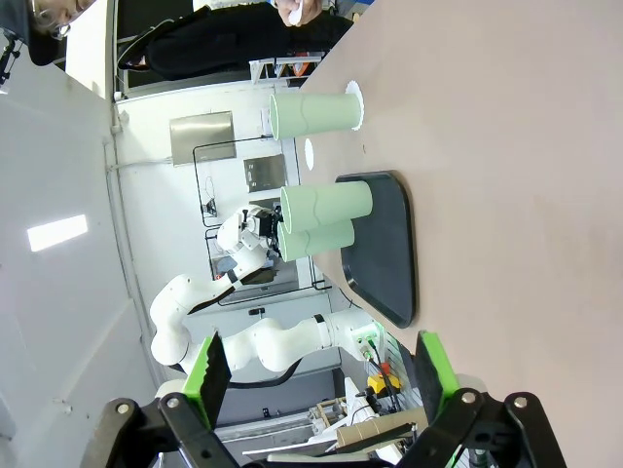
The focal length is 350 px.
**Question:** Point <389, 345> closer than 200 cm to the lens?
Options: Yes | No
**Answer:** Yes

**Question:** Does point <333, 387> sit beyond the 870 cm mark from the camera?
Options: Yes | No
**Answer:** No

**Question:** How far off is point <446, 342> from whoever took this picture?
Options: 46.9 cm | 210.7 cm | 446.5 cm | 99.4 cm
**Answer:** 46.9 cm

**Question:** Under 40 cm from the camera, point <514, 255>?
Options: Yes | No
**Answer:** Yes

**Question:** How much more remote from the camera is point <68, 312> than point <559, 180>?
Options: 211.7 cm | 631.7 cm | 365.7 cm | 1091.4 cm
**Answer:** 211.7 cm

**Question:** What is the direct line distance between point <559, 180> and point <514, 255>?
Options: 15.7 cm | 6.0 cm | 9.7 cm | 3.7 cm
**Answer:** 9.7 cm

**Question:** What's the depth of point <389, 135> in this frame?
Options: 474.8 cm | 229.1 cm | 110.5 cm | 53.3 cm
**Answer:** 53.3 cm

